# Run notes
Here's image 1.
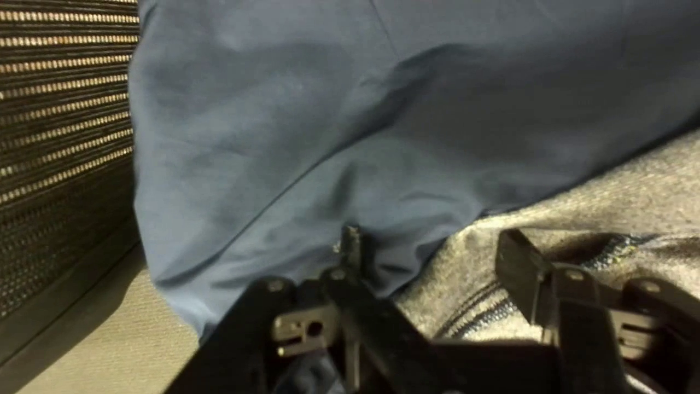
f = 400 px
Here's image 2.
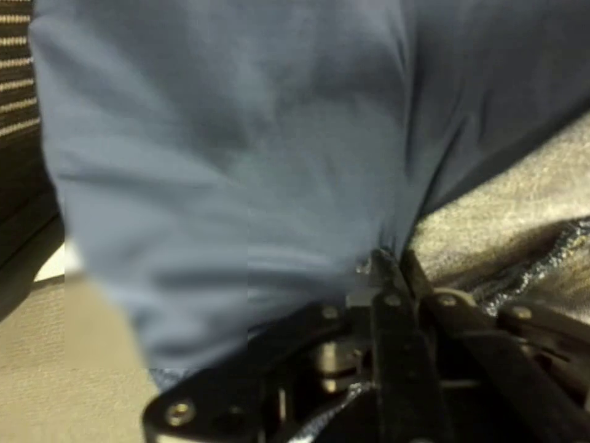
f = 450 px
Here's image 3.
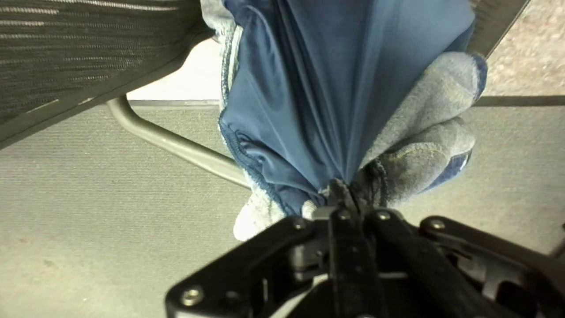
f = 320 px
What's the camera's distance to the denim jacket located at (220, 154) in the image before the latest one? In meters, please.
0.153 m
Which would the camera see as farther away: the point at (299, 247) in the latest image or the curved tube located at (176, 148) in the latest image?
The curved tube located at (176, 148) in the latest image
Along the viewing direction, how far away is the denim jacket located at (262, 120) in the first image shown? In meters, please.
0.152 m
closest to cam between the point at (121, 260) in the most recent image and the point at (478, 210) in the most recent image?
The point at (478, 210) in the most recent image
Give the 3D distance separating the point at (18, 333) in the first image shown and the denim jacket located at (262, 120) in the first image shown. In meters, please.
0.135 m
